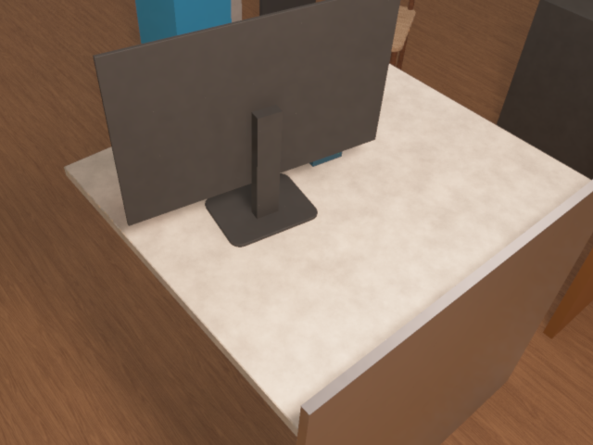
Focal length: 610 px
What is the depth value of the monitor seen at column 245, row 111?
3.8 ft
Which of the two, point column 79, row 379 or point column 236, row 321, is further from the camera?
point column 79, row 379
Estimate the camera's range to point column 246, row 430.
6.4 ft
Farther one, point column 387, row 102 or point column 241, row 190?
point column 387, row 102
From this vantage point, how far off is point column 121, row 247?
8.1 ft
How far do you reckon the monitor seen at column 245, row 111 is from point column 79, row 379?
4.3 ft
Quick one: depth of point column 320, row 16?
3.7 ft
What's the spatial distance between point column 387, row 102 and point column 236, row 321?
2.8 ft
